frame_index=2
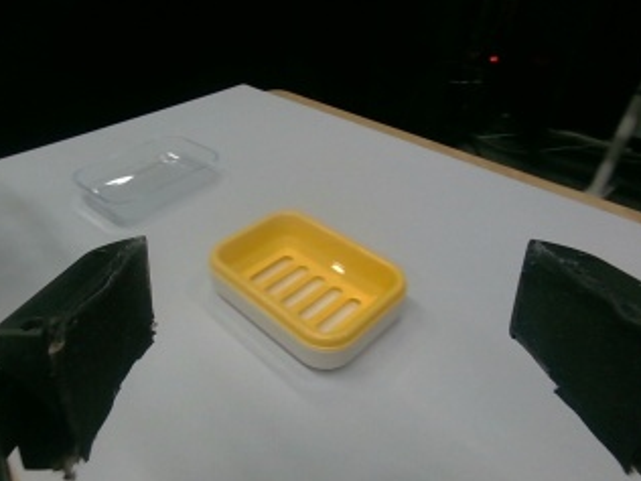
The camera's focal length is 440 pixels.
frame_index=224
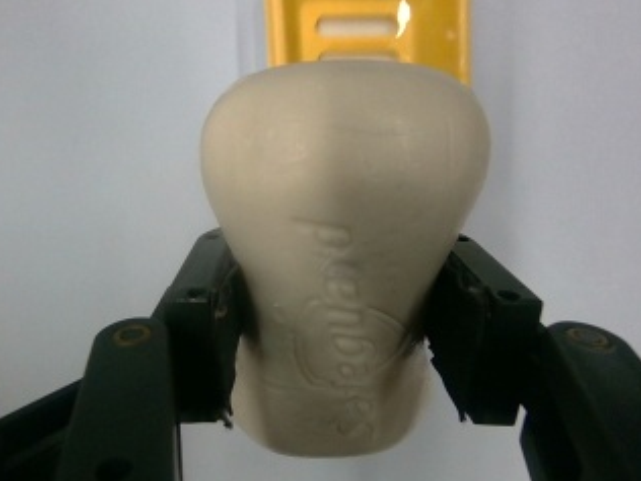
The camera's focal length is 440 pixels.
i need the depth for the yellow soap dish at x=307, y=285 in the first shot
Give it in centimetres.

33.7cm

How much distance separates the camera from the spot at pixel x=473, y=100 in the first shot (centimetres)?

200.1cm

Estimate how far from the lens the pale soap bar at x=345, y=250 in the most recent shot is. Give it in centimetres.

6.7cm

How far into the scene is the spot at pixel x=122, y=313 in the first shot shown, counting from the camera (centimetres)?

7.6cm

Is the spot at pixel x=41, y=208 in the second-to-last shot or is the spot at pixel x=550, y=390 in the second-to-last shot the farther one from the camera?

the spot at pixel x=41, y=208 in the second-to-last shot

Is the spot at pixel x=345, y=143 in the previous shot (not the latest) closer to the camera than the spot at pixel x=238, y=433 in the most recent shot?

nope

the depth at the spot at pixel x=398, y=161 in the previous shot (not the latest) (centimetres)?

52.5cm

